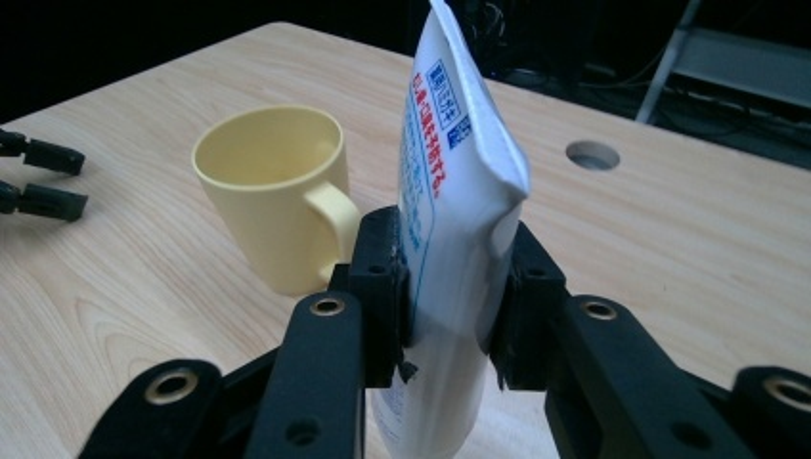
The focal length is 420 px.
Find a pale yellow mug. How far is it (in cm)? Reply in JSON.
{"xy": [272, 192], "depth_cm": 20.8}
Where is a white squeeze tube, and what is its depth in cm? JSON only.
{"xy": [456, 192], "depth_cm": 6.5}
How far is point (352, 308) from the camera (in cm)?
7.2
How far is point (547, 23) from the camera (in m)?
1.698
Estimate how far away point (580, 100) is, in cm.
174.3
